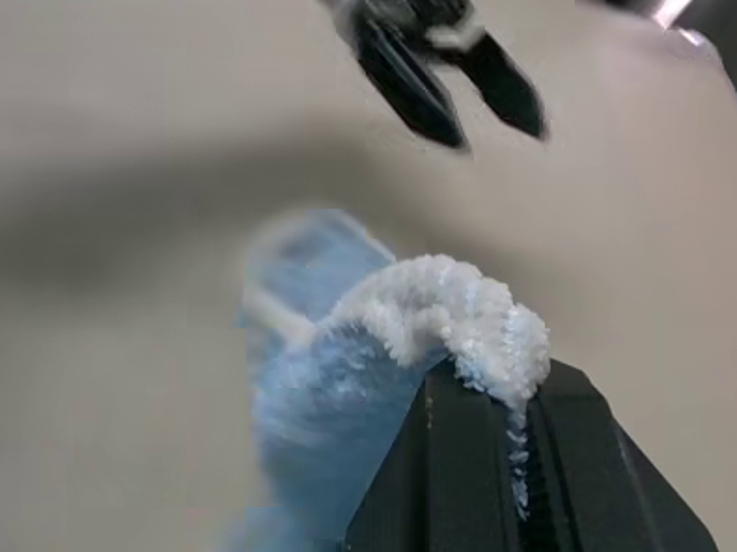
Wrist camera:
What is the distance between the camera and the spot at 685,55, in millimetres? It's about 890 millimetres away.
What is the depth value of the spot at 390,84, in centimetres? Maybe 38.1 centimetres.
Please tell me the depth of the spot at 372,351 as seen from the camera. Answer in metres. 0.101 metres from the camera.
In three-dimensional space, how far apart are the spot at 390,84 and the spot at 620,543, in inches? 13.4 inches or so.
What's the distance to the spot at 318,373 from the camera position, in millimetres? 110 millimetres, roughly.
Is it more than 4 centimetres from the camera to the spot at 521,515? Yes
